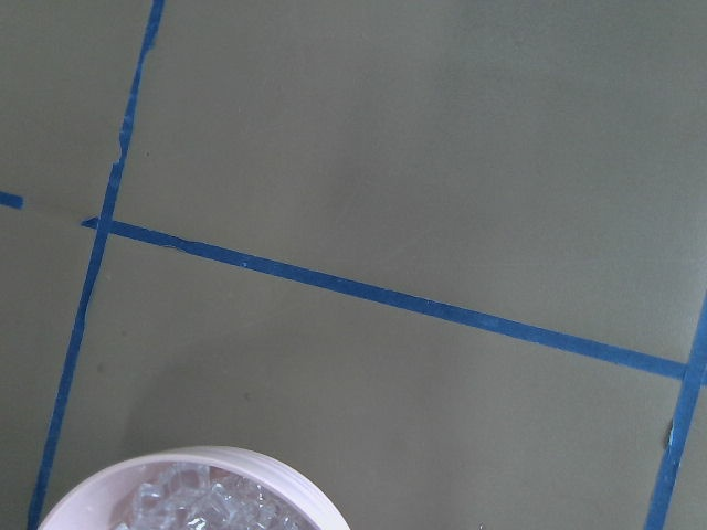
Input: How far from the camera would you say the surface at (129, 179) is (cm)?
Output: 37.2
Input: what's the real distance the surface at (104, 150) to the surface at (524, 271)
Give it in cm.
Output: 30.9
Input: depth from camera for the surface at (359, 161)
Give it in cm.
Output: 34.2
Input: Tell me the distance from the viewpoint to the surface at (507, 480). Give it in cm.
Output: 32.0
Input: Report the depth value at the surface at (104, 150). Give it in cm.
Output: 37.6
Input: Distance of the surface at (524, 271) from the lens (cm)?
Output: 32.2
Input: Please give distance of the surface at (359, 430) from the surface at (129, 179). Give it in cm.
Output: 24.2
